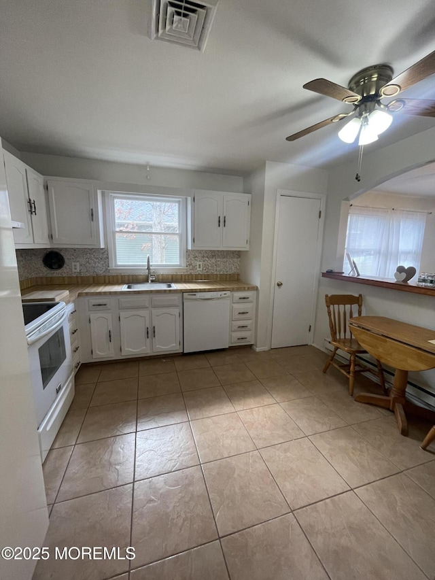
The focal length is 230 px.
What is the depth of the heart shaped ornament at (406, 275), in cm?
224.8
